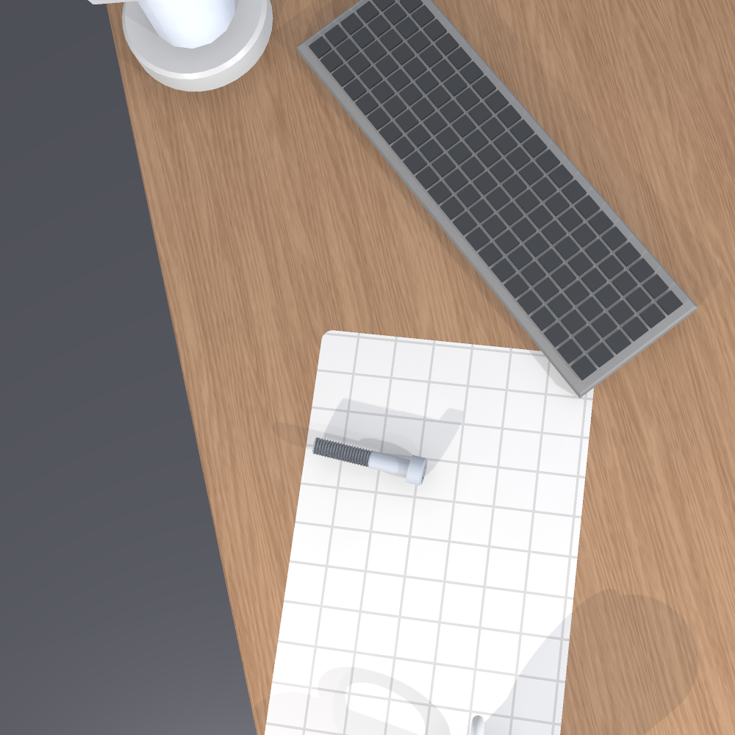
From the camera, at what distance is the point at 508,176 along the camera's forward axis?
1091mm

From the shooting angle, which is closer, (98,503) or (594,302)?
(594,302)

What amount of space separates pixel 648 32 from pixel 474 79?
170 millimetres

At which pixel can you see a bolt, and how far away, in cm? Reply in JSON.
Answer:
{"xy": [373, 459], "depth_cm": 104.6}

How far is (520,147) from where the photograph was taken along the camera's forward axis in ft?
3.586

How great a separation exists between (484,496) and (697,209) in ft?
1.062

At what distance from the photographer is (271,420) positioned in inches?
42.77

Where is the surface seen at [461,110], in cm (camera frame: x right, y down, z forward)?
(8.8, -23.9, 110.8)

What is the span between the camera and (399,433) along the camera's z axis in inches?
42.05

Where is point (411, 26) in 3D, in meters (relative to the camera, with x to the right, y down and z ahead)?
(0.042, -0.324, 1.133)

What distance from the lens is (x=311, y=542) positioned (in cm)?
105.8

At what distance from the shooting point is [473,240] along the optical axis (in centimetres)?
108.0

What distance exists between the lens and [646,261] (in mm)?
1058

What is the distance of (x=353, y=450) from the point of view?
1051 mm

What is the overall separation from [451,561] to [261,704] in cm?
20.6

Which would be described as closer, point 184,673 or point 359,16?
point 359,16

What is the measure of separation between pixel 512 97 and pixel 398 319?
0.766ft

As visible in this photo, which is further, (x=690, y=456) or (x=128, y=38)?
(x=128, y=38)
